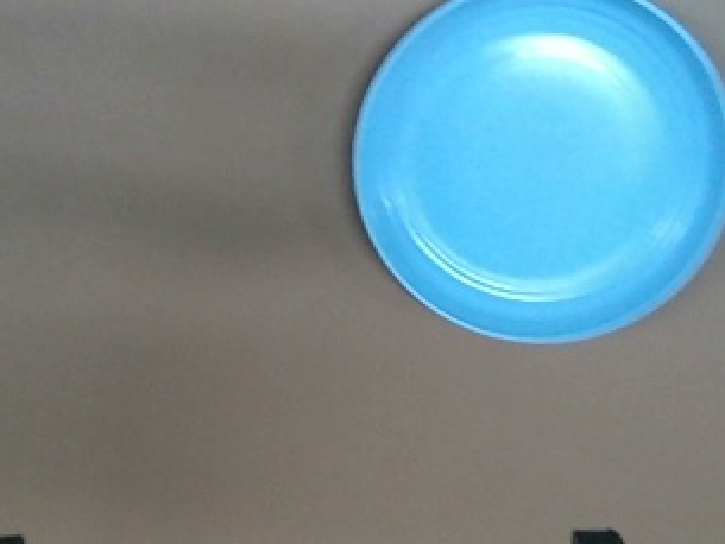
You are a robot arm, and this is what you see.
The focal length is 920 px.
**The spot at [58, 231] or the spot at [640, 58], which one's closer?
Options: the spot at [640, 58] | the spot at [58, 231]**
the spot at [640, 58]

**the depth at the spot at [524, 84]?
Options: 0.483 metres | 1.006 metres | 1.451 metres | 0.697 metres**
0.483 metres

**Looking at this photo, what's the depth of the spot at [134, 219]?
Options: 0.370 metres | 0.777 metres | 0.536 metres**
0.536 metres

**Which has the lower depth value, the spot at [139, 24] or the spot at [317, 459]?
Options: the spot at [317, 459] | the spot at [139, 24]**
the spot at [139, 24]

